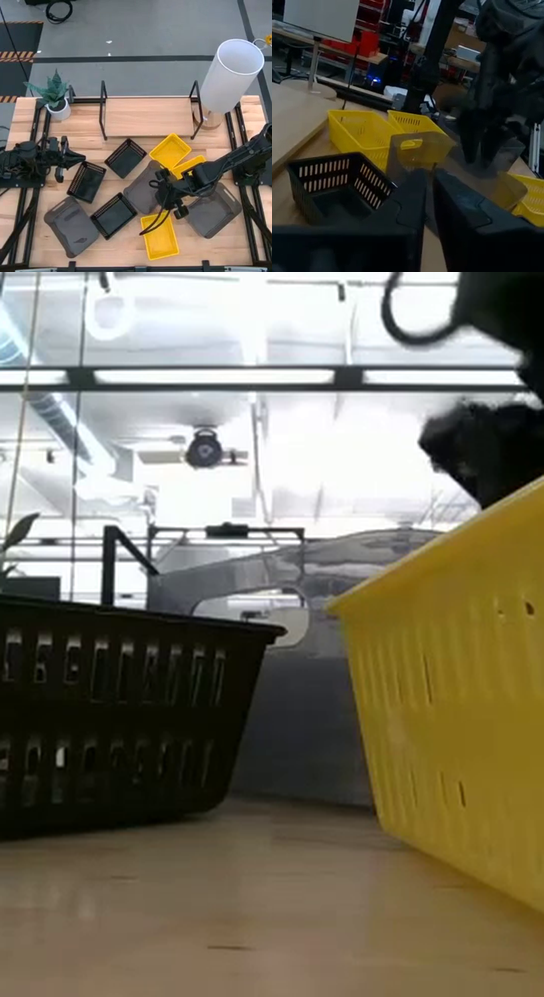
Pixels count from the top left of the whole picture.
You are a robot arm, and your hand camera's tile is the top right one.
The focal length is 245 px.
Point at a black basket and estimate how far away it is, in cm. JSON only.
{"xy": [336, 181], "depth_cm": 37.6}
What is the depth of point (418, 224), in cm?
6.1
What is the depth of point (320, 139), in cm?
50.9
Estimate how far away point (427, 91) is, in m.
0.719
